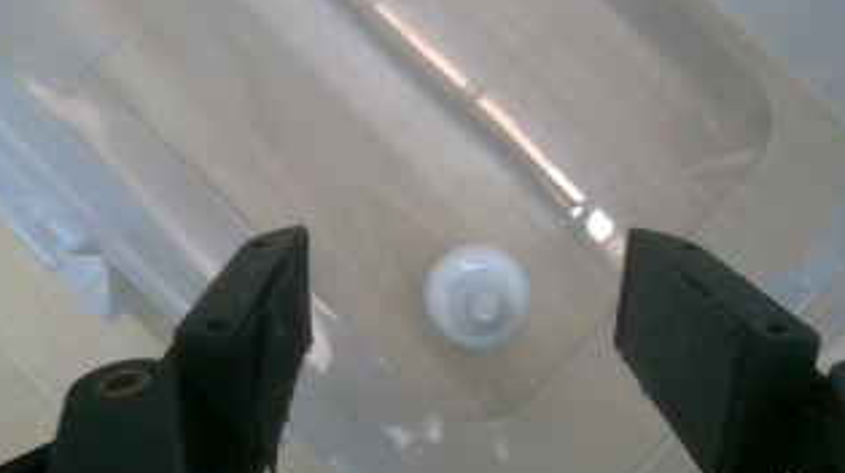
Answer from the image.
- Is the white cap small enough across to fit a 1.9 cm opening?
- no
